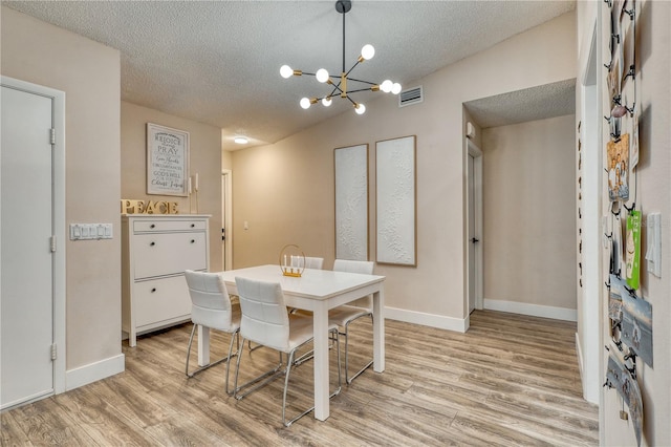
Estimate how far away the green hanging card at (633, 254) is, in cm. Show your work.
Edge pixels: (633, 209), (633, 290)
Real size ≈ 20.9 cm
Size in pixels = 290 − 209 = 81 px
Focal length ≈ 340 px
Distance from the camera = focal length × real size ÷ size in pixels = 340 × 20.9 ÷ 81 = 87.7 cm
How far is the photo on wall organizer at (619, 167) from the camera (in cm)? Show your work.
Edge pixels: (619, 136), (618, 200)
Real size ≈ 20.0 cm
Size in pixels = √((619 − 618)² + (200 − 136)²) = 64 px
Distance from the camera = focal length × real size ÷ size in pixels = 340 × 20.0 ÷ 64 = 106.2 cm
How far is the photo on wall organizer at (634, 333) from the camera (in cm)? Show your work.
Edge pixels: (624, 290), (651, 367)
Real size ≈ 20.5 cm
Size in pixels = √((651 − 624)² + (367 − 290)²) = 82 px
Distance from the camera = focal length × real size ÷ size in pixels = 340 × 20.5 ÷ 82 = 85.0 cm
